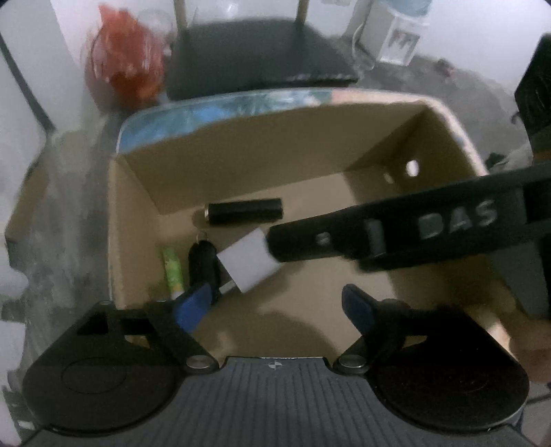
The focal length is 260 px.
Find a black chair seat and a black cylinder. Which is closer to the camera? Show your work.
Black chair seat: pixel (258, 58), depth ≈ 46.6 cm
Black cylinder: pixel (244, 211), depth ≈ 25.0 cm
Depths: 25.0 < 46.6
Closer to the camera: black cylinder
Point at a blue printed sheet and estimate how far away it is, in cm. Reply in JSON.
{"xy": [213, 113], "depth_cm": 34.1}
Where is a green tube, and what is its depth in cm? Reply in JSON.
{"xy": [172, 268], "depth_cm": 22.4}
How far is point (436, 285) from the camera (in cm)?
25.2
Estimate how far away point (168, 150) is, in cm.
18.8
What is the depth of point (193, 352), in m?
0.07
